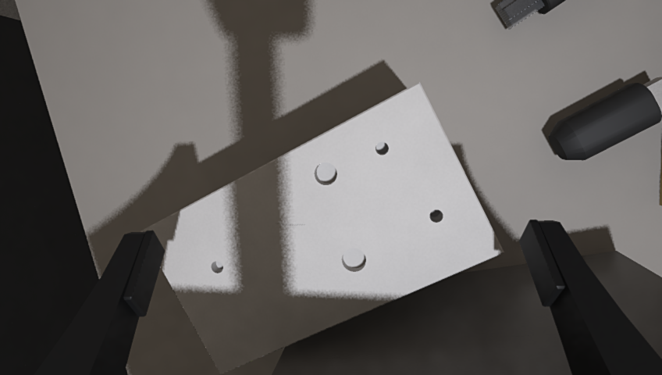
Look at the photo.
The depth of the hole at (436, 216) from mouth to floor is 0.9 cm.
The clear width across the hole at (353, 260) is 0.9 cm.
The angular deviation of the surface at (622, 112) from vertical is 85 degrees.
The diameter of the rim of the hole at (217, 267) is 0.5 cm.
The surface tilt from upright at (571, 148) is 59 degrees.
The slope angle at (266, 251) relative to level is 0 degrees.
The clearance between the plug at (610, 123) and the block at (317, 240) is 4.5 cm.
